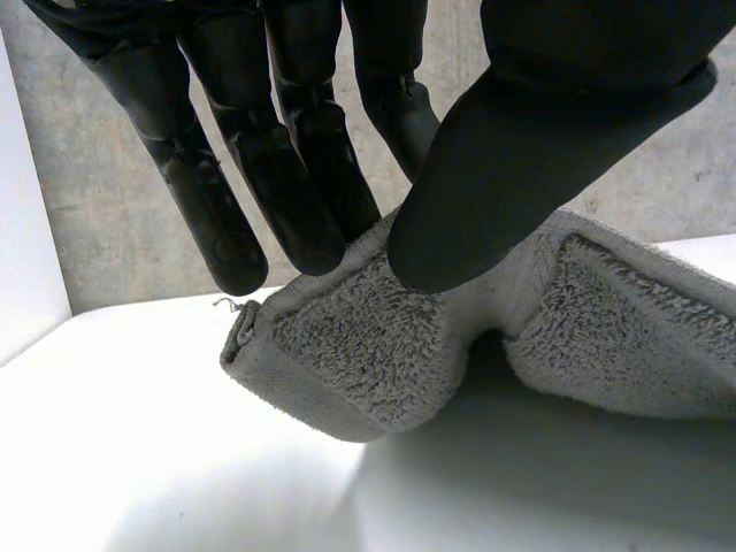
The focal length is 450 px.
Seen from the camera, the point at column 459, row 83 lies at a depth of 637 mm.
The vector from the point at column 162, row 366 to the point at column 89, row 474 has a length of 149 mm.
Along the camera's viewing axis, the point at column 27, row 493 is 247 mm out.
